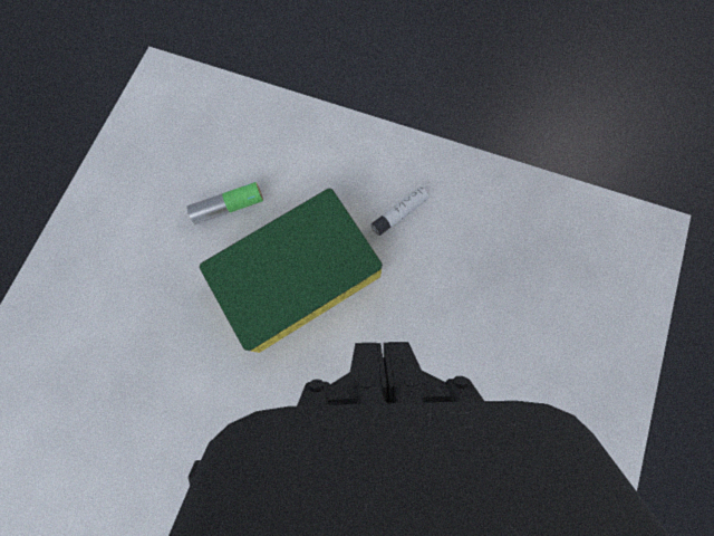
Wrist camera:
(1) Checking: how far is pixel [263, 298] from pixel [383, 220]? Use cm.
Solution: approx. 9.4 cm
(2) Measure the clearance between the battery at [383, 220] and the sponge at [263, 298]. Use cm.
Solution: approx. 1.1 cm
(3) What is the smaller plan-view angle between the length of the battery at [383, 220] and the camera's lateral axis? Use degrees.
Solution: approx. 38°
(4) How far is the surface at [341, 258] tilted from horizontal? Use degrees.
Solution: approx. 0°
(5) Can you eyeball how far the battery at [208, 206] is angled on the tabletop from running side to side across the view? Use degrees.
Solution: approx. 20°
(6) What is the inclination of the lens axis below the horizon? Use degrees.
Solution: approx. 76°
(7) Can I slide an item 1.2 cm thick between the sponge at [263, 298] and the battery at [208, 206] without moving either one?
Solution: yes
